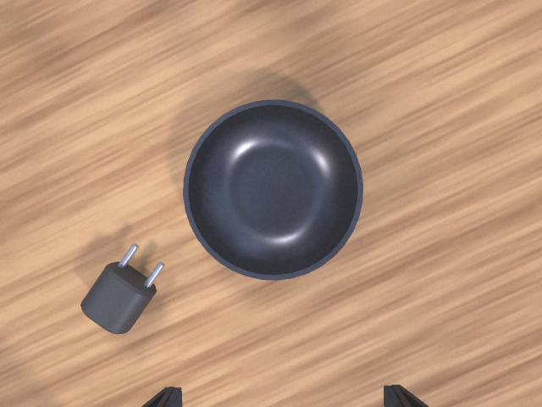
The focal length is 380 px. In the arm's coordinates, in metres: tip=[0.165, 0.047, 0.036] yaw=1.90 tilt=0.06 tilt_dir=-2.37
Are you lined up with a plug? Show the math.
Plug: pixel (120, 294)
Where the gripper would land: (285, 292)
Gap right in the picture ≈ -0.092 m
Gap up in the picture ≈ 0.005 m
Picture right, in the arm's axes = (cos(yaw), sin(yaw)) = (cos(1.90), sin(1.90)) = (-0.323, 0.946)
Picture up, in the arm's axes = (-sin(yaw), cos(yaw)) = (-0.946, -0.323)
Move = gap right × picture right + gap up × picture up = -0.092 × (-0.323, 0.946) + 0.005 × (-0.946, -0.323) = (0.025, -0.089) m
New position = tip + move = (0.165, 0.047) + (0.025, -0.089) = (0.190, -0.042) m
Distance to move = √(0.025² + (-0.089)²) = 0.092 m
Lined up (within 0.02 m)? 0.092 ≥ 0.02, so no
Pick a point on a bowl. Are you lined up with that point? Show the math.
Bowl: pixel (273, 190)
Where the gripper would land: (285, 292)
Gap right in the picture ≈ -0.006 m
Gap up in the picture ≈ 0.062 m
Picture right, in the arm's axes = (cos(yaw), sin(yaw)) = (cos(1.90), sin(1.90)) = (-0.323, 0.946)
Picture up, in the arm's axes = (-sin(yaw), cos(yaw)) = (-0.946, -0.323)
Move = gap right × picture right + gap up × picture up = -0.006 × (-0.323, 0.946) + 0.062 × (-0.946, -0.323) = (-0.057, -0.026) m
New position = tip + move = (0.165, 0.047) + (-0.057, -0.026) = (0.108, 0.021) m
Distance to move = √((-0.057)² + (-0.026)²) = 0.063 m
Lined up (within 0.02 m)? 0.063 ≥ 0.02, so no
